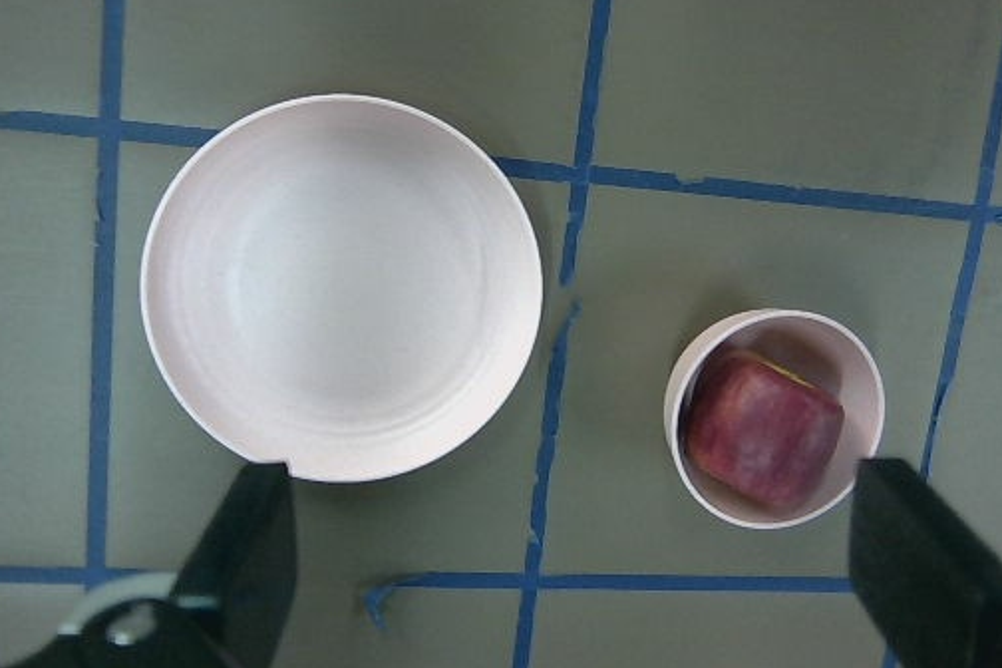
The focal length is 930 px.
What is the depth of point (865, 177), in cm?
53.2
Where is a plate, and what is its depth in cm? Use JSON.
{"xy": [342, 287], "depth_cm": 48.7}
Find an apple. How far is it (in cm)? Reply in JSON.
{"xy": [762, 430], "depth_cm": 48.3}
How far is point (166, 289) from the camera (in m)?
0.46
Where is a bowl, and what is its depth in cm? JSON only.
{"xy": [808, 342], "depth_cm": 51.9}
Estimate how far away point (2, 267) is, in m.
0.46
